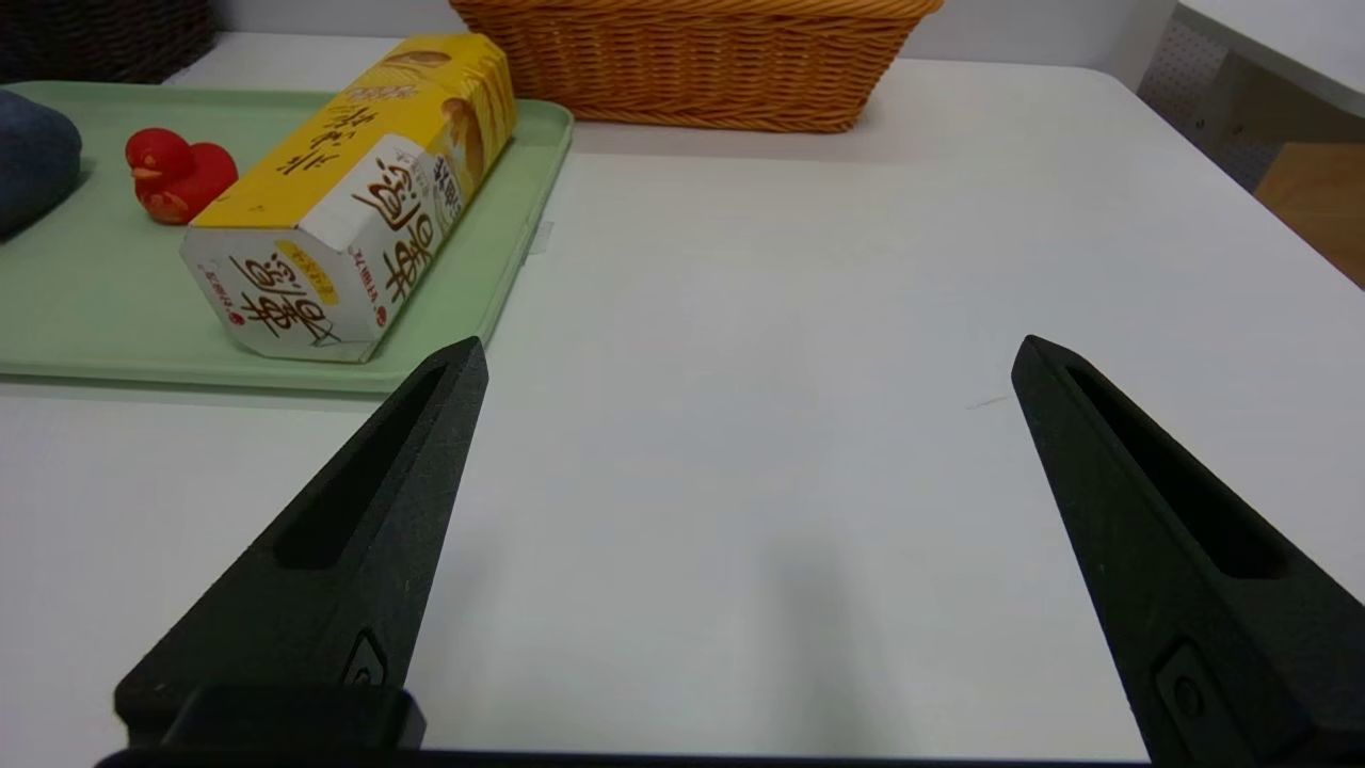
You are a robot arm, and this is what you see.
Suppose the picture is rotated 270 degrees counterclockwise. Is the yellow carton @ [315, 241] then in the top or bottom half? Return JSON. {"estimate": "top"}
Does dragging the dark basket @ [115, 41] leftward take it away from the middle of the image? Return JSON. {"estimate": "yes"}
